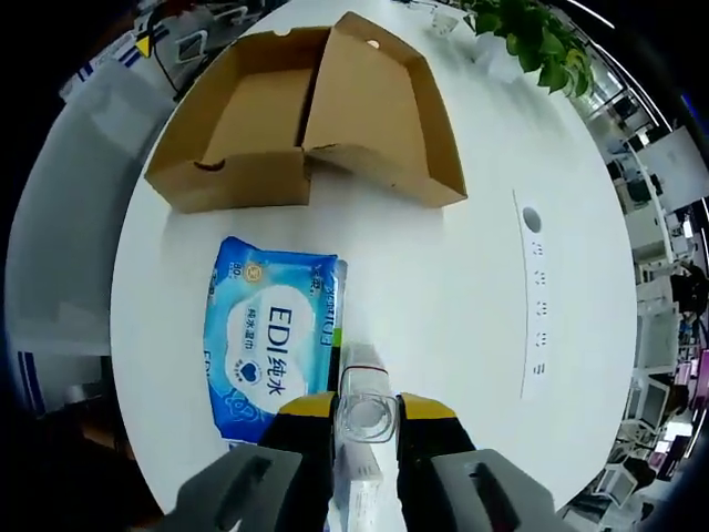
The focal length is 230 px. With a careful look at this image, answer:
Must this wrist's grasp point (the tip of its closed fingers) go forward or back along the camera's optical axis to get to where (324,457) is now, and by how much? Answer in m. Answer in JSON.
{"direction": "back", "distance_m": 0.073}

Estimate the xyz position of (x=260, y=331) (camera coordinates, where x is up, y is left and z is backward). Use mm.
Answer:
(-38, 84, -172)

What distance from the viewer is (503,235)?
259 millimetres

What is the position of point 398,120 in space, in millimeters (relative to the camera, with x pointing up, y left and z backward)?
(191, -38, -221)

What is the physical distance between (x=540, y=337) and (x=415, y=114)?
1.127ft

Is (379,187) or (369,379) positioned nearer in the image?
(369,379)

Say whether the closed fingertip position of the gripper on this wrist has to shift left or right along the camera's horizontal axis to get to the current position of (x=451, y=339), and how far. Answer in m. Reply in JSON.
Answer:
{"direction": "right", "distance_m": 0.079}

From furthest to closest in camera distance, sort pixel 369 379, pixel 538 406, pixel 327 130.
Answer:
pixel 538 406, pixel 327 130, pixel 369 379

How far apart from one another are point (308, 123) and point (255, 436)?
0.26 metres

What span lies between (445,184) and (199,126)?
30.3cm

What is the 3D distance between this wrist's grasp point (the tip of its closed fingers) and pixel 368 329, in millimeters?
94

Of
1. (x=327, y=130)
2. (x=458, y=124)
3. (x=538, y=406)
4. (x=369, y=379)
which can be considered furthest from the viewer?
(x=458, y=124)

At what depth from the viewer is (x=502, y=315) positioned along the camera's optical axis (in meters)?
0.24

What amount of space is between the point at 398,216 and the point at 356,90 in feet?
0.49

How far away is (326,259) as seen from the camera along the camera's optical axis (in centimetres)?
18.5

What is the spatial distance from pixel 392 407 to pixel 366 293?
0.453 feet

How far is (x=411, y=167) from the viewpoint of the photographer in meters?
0.15

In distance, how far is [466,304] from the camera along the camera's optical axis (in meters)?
0.24

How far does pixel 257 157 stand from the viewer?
138 millimetres

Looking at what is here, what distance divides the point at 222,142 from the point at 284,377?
11.40 inches

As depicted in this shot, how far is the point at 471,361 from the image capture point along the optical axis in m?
0.23

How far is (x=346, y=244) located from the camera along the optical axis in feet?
0.75

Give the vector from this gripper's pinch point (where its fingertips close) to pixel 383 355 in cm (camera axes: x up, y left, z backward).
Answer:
(-1.3, -0.6, -9.2)

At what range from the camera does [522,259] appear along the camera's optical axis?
10.23 inches

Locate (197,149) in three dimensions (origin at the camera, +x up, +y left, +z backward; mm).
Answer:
(165, 204, -194)

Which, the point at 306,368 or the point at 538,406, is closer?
the point at 306,368
